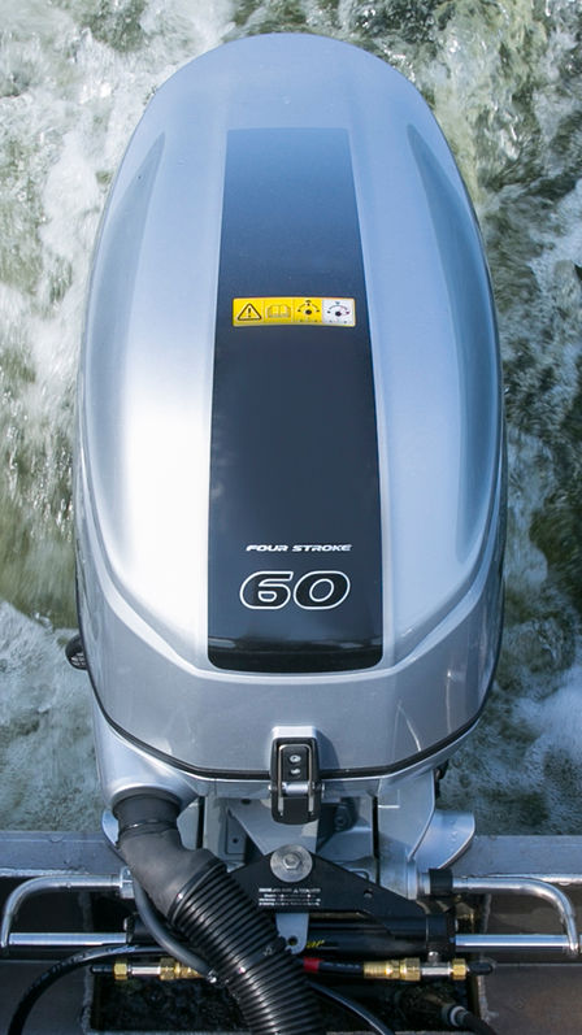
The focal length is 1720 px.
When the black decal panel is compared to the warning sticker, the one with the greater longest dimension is the black decal panel.
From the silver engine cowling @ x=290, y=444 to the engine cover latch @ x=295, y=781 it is 1.0 ft.
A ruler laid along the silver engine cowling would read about 2.4 ft.
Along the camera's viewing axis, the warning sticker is 5.2 ft out.
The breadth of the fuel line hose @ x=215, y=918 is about 0.2 ft.
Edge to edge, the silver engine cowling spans 1.2 ft.
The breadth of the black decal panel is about 0.5 ft.
